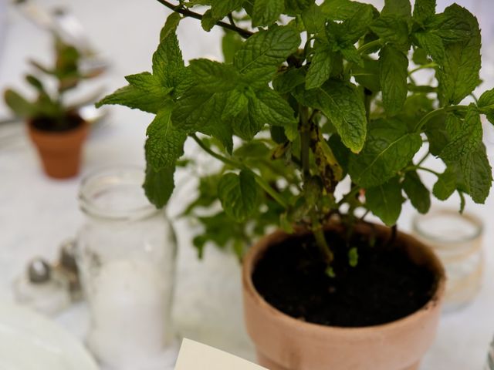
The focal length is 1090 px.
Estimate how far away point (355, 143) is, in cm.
60.5
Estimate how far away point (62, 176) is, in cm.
105.1
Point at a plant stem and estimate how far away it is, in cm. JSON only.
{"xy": [242, 166], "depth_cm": 67.3}
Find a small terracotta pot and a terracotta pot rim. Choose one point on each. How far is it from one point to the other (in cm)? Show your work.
Small terracotta pot: at (59, 149), depth ≈ 102.5 cm
Terracotta pot rim: at (328, 328), depth ≈ 67.6 cm
Difference in the image plane ≈ 25.8 cm
Depth difference = 102.5 - 67.6 = 34.9 cm
Straight-line distance = sqrt(difference in the image plane^2 + depth difference^2) = sqrt(25.8^2 + 34.9^2) = 43.4 cm
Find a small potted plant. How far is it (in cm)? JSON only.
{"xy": [55, 112], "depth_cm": 102.6}
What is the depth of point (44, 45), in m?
1.376
